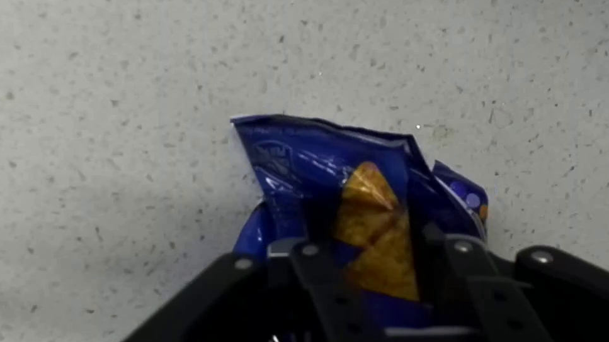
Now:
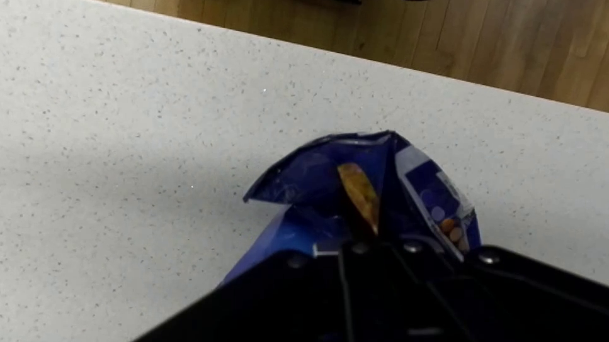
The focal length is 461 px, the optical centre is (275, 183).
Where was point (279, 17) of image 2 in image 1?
out of view
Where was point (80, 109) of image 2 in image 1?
out of view
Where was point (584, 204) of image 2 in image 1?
out of view
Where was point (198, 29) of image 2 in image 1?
out of view
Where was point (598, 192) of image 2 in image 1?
out of view
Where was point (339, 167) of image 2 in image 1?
moved
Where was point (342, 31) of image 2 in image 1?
out of view
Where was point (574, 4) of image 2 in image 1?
out of view
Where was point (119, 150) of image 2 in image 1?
out of view
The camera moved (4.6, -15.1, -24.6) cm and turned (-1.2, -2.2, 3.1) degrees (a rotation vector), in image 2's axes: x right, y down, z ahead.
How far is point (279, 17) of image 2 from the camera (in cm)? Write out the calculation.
In image 1: out of view, so can't triangulate
Estimated depth ≈ 113.7 cm
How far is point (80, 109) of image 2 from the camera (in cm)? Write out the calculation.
In image 1: out of view, so can't triangulate
Estimated depth ≈ 35.9 cm
